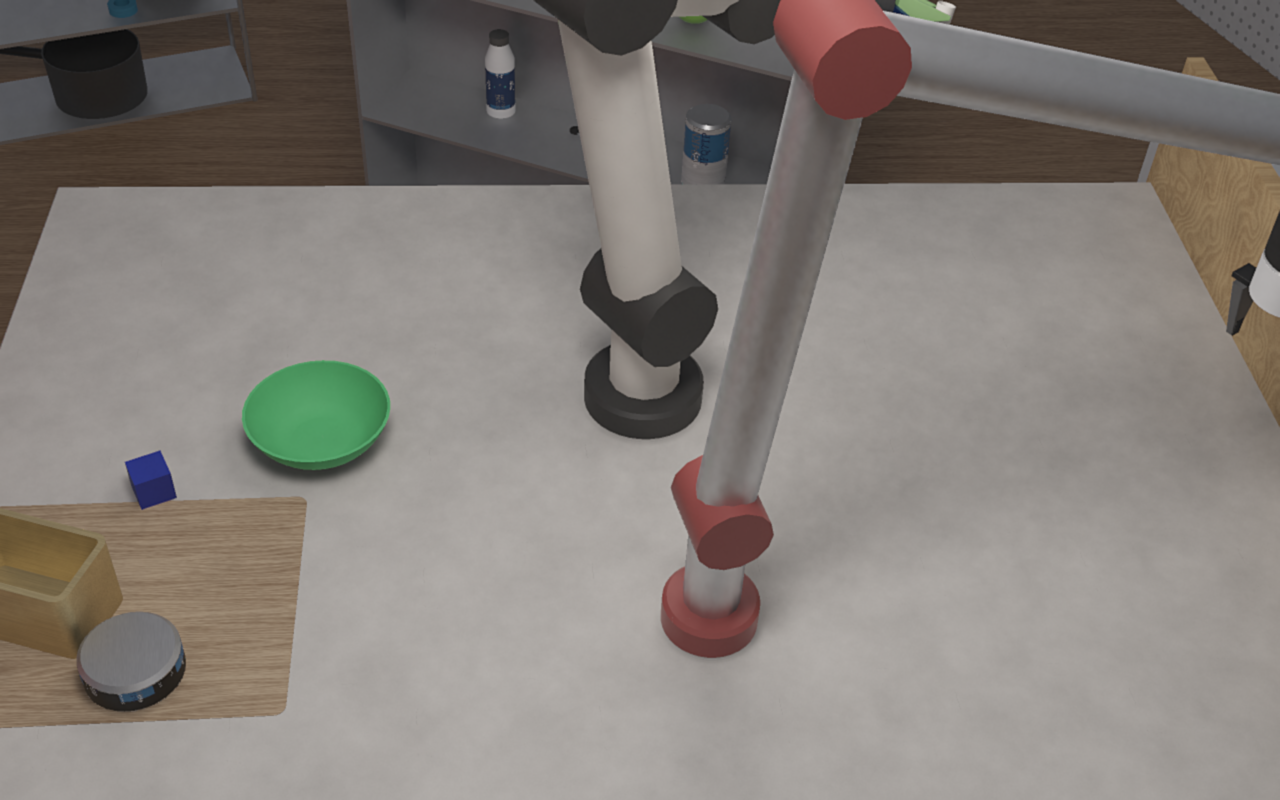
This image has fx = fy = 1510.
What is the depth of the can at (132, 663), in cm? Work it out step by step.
Actual span ≈ 8.6 cm
Edges: (116, 616), (147, 707)
Apparent span = √((147 − 116)² + (707 − 616)²) = 96 px
Depth = focal length × actual span / apparent span = 1510 × 8.6 / 96 = 135.3 cm
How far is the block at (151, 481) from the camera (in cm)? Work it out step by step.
Actual span ≈ 4.7 cm
Edges: (143, 455), (158, 503)
Apparent span = √((158 − 143)² + (503 − 455)²) = 50 px
Depth = focal length × actual span / apparent span = 1510 × 4.7 / 50 = 141.9 cm
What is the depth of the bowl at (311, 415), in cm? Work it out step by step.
Actual span ≈ 14.1 cm
Edges: (242, 415), (388, 415)
Apparent span = 388 − 242 = 146 px
Depth = focal length × actual span / apparent span = 1510 × 14.1 / 146 = 145.8 cm
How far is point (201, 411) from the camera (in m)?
1.52
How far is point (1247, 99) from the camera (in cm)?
108.8
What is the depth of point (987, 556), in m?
1.43
